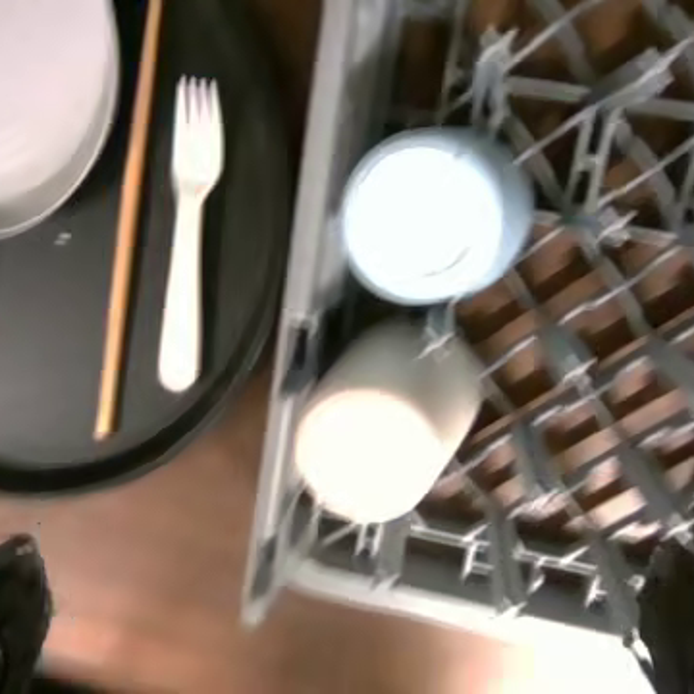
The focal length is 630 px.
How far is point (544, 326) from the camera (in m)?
0.308
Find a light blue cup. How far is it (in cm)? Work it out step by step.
Location: (436, 211)
Endpoints: (436, 128), (436, 301)
Size in the image = 301 - 128 = 173 px
Real size ≈ 5.9 cm
Distance = focal length × real size / size in the image = 630 × 5.9 / 173 = 21.5 cm
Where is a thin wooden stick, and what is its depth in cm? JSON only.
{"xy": [137, 155], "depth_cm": 32.7}
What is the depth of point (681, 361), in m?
0.282
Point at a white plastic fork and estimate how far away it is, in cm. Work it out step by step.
Location: (197, 118)
Endpoints: (182, 390), (202, 79)
Size in the image = √((202 - 182)² + (390 - 79)²) = 312 px
Real size ≈ 16.5 cm
Distance = focal length × real size / size in the image = 630 × 16.5 / 312 = 33.3 cm
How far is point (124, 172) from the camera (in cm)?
33.6
